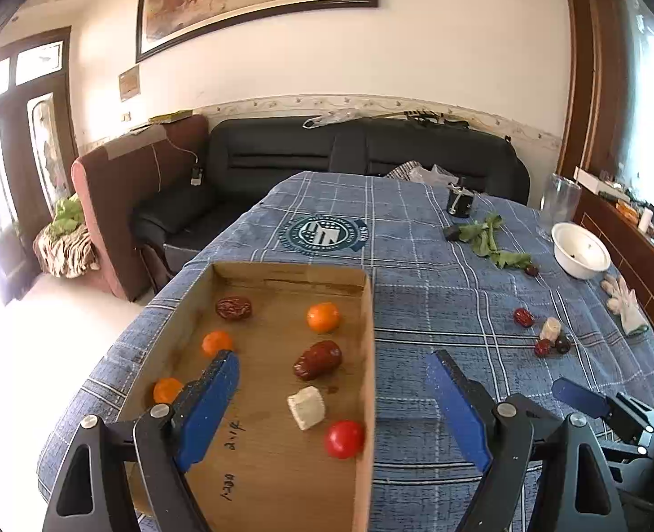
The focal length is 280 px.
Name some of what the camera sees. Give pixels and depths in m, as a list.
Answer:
- red tomato [344,439]: 0.175 m
- black sofa [357,150]: 1.299 m
- cardboard tray [369,334]: 0.259 m
- brown armchair [124,191]: 1.124 m

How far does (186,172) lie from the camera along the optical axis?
1.474m

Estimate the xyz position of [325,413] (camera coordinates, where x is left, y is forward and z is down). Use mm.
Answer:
(2, 216, 128)

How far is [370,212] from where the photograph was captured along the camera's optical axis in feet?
1.806

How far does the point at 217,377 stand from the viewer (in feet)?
0.296

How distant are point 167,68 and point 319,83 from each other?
1245mm

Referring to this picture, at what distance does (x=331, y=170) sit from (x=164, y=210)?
2.893 feet

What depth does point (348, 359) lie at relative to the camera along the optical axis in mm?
264

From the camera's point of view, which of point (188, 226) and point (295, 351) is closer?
point (295, 351)

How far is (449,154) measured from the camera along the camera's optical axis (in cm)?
120.8

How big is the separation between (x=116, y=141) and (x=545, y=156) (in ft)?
7.831

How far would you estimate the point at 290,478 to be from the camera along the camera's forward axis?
0.544ft

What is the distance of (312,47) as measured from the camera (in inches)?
48.86

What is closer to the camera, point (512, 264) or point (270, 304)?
point (270, 304)

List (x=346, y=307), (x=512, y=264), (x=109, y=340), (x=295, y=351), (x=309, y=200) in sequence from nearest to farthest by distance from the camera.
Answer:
1. (x=295, y=351)
2. (x=346, y=307)
3. (x=512, y=264)
4. (x=309, y=200)
5. (x=109, y=340)

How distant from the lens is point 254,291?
1.131 ft

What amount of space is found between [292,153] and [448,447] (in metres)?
1.456

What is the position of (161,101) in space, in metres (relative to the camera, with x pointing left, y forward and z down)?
(1.306, 1.608, -1.308)
